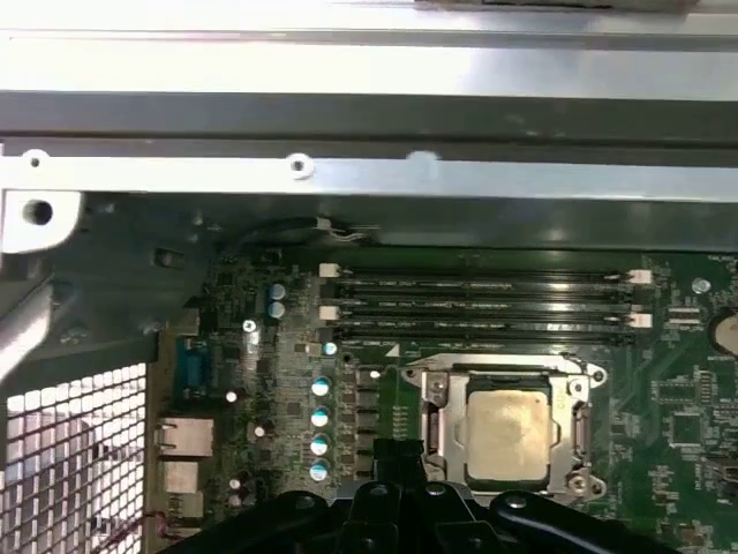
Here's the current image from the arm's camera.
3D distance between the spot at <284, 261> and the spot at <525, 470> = 15.7cm
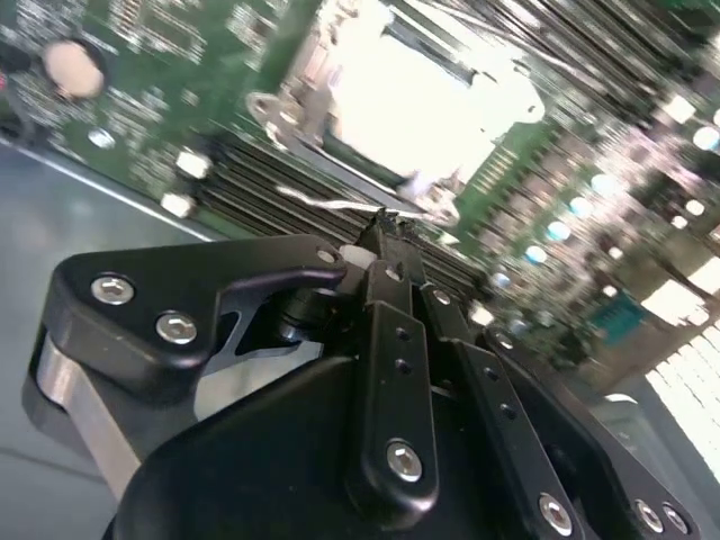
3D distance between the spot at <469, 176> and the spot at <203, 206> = 11.7cm
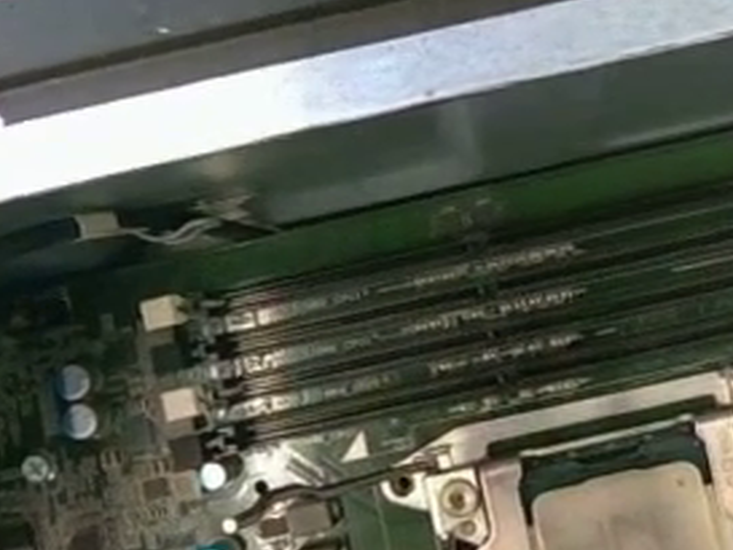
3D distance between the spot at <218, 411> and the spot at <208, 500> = 2.4cm
